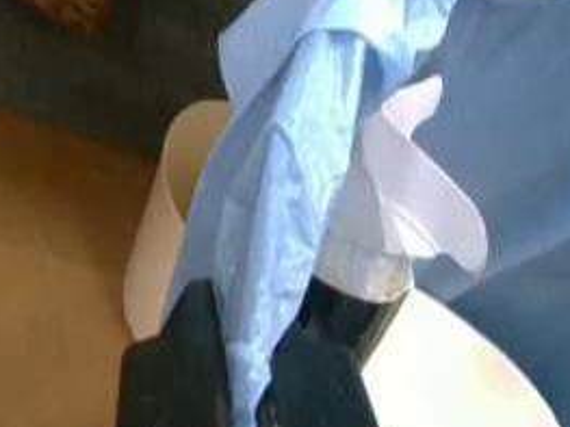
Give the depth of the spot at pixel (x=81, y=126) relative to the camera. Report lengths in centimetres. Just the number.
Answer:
114.1
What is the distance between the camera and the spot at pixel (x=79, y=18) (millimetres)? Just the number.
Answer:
1062
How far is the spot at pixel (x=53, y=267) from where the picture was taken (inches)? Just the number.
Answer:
39.7
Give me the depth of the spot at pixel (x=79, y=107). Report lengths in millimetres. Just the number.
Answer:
1124
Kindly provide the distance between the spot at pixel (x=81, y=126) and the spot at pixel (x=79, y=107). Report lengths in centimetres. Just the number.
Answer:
2.8
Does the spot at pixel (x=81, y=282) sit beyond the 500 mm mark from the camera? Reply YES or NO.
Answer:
YES
